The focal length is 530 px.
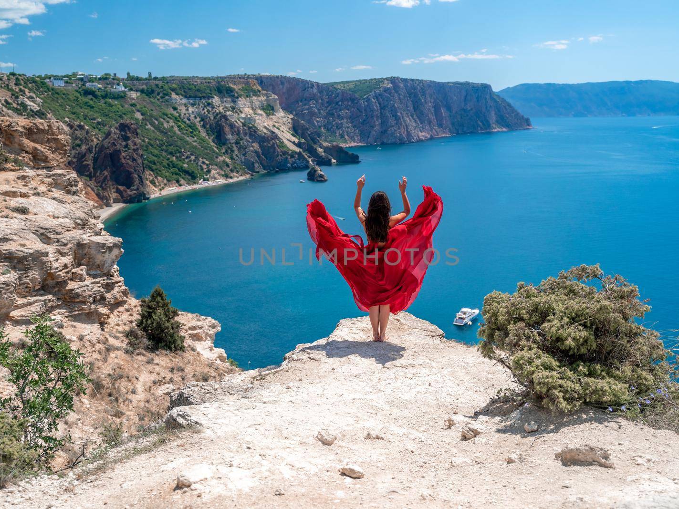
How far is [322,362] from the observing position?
7.98m

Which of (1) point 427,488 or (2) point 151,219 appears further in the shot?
(2) point 151,219

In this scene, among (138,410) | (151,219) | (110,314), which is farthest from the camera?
(151,219)

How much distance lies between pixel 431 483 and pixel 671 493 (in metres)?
1.81

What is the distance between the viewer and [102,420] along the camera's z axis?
430 inches

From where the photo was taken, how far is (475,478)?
181 inches

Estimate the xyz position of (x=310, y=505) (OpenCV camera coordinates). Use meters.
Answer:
(-0.23, 1.99, 4.18)

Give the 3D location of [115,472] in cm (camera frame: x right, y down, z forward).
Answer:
(-206, 201, 488)

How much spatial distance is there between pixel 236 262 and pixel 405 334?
4343 centimetres

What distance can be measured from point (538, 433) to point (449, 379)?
219cm

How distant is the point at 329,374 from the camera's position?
7.50 meters

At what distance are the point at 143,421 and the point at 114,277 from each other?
20.1ft

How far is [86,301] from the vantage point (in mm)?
15024

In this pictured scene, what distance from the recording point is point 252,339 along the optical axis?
3431 cm

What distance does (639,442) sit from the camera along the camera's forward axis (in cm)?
454

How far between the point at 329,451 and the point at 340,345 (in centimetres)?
363

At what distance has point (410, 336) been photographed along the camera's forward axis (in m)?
9.42

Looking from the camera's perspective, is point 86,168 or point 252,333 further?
point 86,168

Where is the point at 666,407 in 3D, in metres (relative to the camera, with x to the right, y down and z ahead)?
(3.18, 1.49, 5.08)

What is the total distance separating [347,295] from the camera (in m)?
42.2

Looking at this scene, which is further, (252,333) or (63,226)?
(252,333)

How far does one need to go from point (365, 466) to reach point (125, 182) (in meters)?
79.0

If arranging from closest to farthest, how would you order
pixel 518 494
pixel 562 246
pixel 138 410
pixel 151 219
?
pixel 518 494 < pixel 138 410 < pixel 562 246 < pixel 151 219
